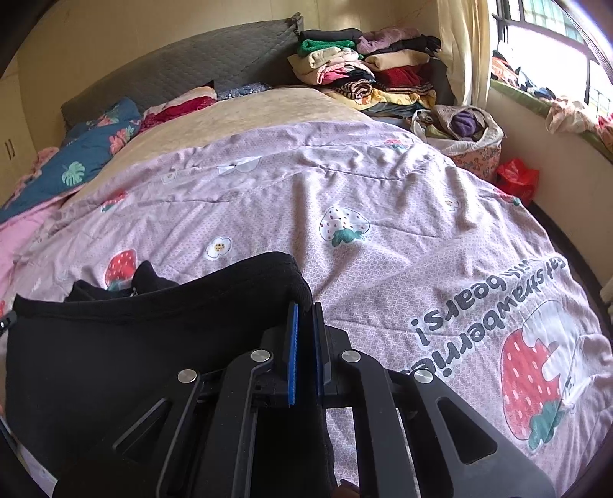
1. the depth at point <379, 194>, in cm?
29.0
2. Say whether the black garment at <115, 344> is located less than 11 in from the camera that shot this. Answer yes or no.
Yes.
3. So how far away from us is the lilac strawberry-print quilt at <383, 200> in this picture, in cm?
27.9
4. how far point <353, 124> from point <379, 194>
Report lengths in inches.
10.6
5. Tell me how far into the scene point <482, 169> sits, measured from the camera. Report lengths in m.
0.915
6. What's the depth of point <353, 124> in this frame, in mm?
460
